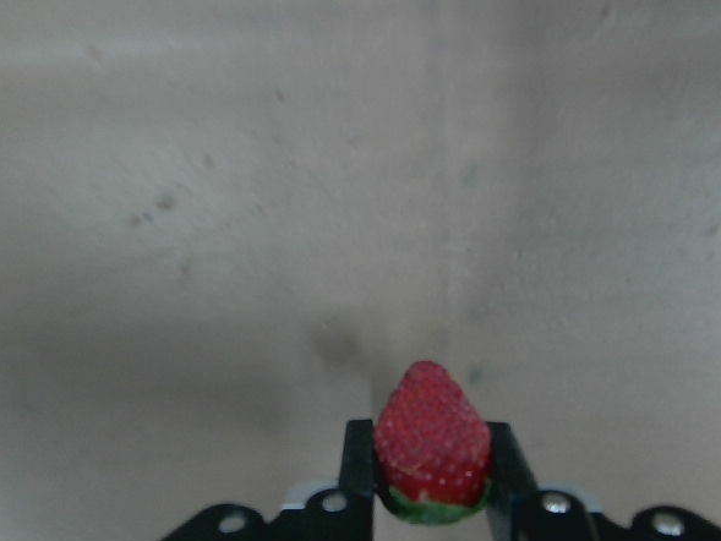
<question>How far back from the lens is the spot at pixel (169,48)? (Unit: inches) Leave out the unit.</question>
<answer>5.6</answer>
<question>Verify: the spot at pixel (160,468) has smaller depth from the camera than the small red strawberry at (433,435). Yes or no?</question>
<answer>No.</answer>
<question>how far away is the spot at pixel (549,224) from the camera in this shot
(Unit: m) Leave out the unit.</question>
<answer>0.159</answer>
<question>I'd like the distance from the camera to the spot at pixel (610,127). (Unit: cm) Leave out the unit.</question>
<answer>15.3</answer>
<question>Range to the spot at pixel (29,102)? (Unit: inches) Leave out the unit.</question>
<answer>5.6</answer>
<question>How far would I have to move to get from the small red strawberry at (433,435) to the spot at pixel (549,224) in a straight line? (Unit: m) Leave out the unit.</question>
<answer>0.068</answer>
